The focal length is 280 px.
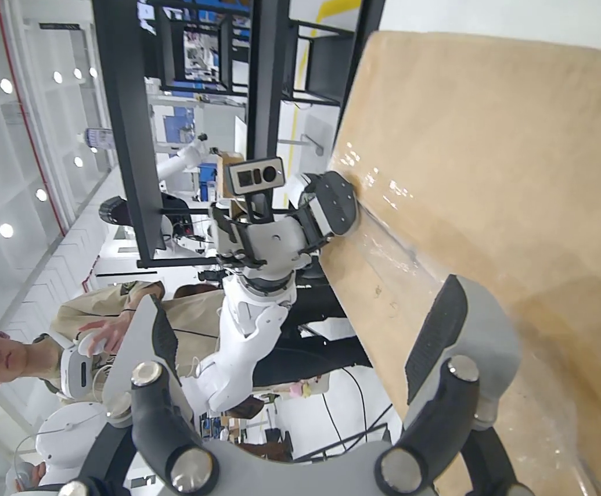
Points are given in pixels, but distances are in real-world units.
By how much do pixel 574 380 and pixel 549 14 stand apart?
316 mm

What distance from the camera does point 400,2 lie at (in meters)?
0.429

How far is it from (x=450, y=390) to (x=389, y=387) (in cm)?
18.7

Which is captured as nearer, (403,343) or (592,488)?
(592,488)

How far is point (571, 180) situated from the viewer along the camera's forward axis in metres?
0.103

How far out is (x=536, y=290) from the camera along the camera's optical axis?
0.119 m

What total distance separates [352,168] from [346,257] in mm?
91

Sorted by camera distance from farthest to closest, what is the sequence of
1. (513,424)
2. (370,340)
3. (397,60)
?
(370,340) → (397,60) → (513,424)

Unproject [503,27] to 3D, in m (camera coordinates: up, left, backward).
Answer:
(0.228, -0.208, -0.276)

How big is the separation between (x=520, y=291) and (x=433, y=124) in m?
0.111

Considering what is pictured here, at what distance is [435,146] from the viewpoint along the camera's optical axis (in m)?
0.175

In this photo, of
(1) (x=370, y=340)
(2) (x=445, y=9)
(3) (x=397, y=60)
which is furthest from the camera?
(2) (x=445, y=9)

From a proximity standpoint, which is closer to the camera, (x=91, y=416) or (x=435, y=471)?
(x=435, y=471)

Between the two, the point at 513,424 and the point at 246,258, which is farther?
the point at 246,258

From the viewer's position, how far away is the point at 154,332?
0.305ft

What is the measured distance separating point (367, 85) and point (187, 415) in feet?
0.844

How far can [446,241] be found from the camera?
170 millimetres

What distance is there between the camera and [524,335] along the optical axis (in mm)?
124

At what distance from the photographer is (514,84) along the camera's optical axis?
12.5 centimetres

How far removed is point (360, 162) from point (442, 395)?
0.223m

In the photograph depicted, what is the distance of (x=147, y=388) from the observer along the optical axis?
0.072 metres

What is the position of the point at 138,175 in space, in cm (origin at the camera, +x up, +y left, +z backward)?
(16.2, 37.8, -66.2)

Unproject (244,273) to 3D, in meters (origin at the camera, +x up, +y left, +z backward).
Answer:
(-0.032, 0.063, -0.306)
